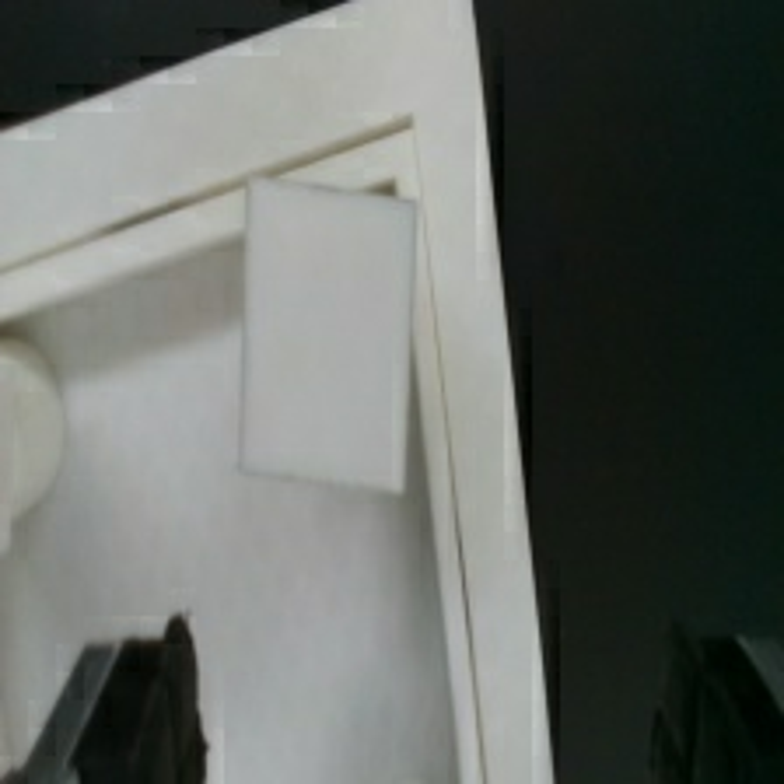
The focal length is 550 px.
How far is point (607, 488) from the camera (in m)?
0.198
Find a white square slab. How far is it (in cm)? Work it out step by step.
Location: (327, 274)
Opposite edges: (246, 332), (411, 338)
Apparent span = √((411 − 246)² + (338 − 332)²) = 165 px
Physical span ≈ 3.0 cm
Depth = focal length × physical span / apparent span = 550 × 3.0 / 165 = 10.0 cm
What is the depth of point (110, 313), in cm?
18.5
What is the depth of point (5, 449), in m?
0.165
